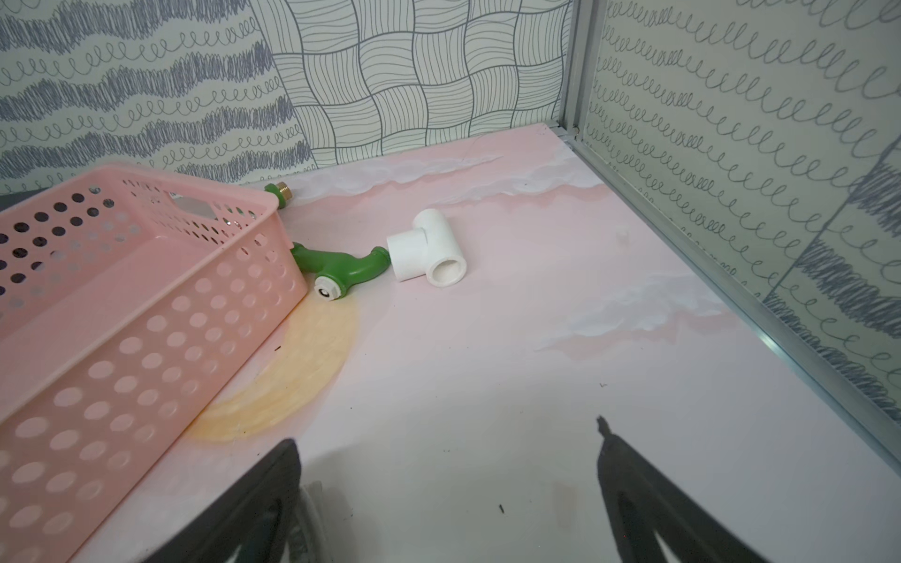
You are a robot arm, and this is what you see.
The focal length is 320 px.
How far should the hand move laterally to line up with the green tap @ (339, 270)?
=> Left 9.4 centimeters
How far does the TCP still need to travel forward to reach the level of the white fitting @ (423, 251)?
=> 18.2 centimeters
How big is the sideways gap from the hand to the pink perforated basket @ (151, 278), and which way?
=> Left 31.1 centimeters
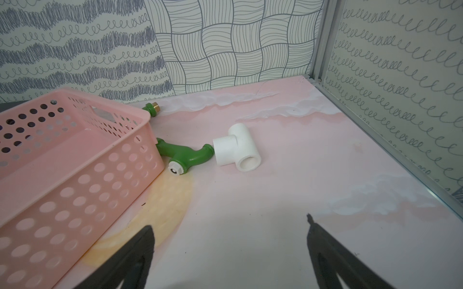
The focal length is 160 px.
How far should the hand move laterally to line up with the green tap @ (187, 158)?
=> Left 6.2 centimeters
How far does the TCP still need to travel forward to reach the level of the pink perforated basket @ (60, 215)?
=> 3.8 centimeters
How big is the sideways gap from the hand to the white fitting @ (235, 148), and which way?
=> Right 0.7 centimeters
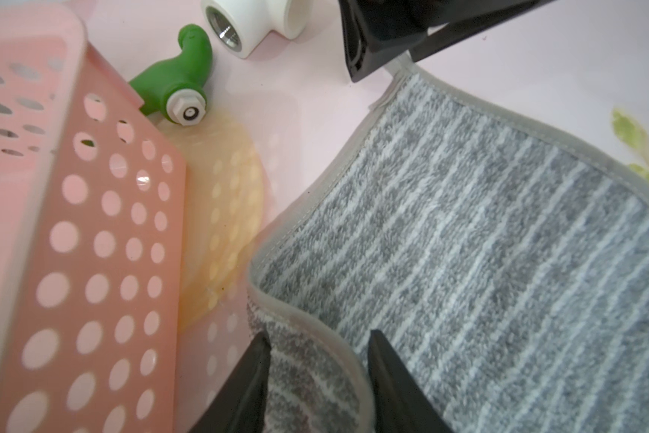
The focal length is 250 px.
How far should the hand move laterally to line up with the white fitting @ (247, 8)?
=> Left 4.4 centimeters
How far does the TCP still need to travel forward to reach the level of the pink perforated plastic basket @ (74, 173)?
=> 1.3 centimeters
How big is the sideways gap from the hand to the green fitting @ (169, 85), and which way?
=> Left 8.7 centimeters
